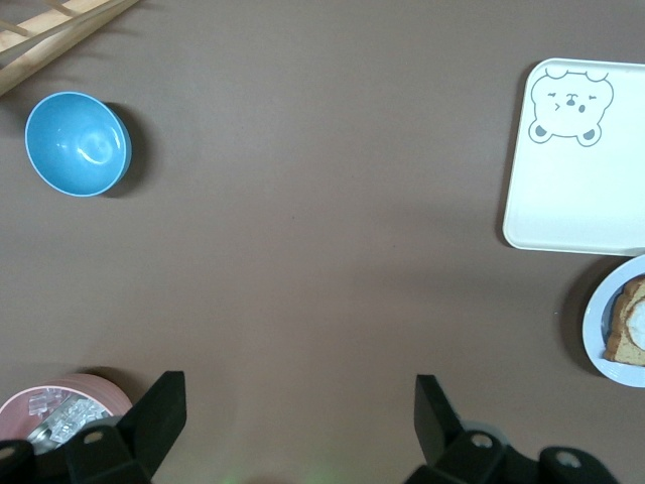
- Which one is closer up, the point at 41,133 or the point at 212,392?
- The point at 41,133
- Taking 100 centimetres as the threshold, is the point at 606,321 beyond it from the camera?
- Nope
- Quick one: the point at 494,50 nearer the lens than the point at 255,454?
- Yep
